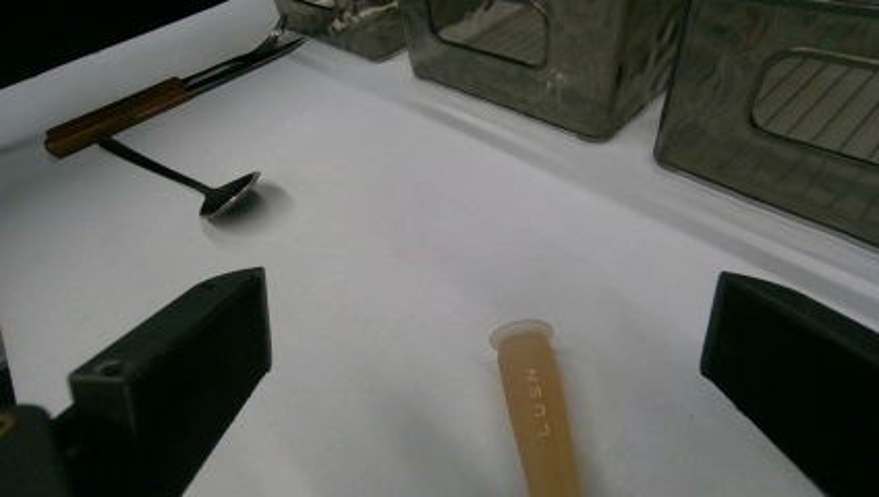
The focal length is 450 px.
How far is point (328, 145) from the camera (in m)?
0.267
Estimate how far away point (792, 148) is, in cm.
16.0
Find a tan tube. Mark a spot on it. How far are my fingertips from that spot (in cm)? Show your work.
Where the fingertips would meet: at (474, 274), depth ≈ 11.2 cm
Tan tube: at (540, 406), depth ≈ 12.8 cm
Forward = object depth − fingertip depth = 12.8 − 11.2 = 1.6 cm
Right of the fingertips ≈ 2.0 cm
Down from the fingertips ≈ 3.8 cm
Total distance = √(forward² + right² + down²) = √(1.6² + 2.0² + 3.8²) = 4.6 cm
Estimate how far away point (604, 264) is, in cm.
17.6
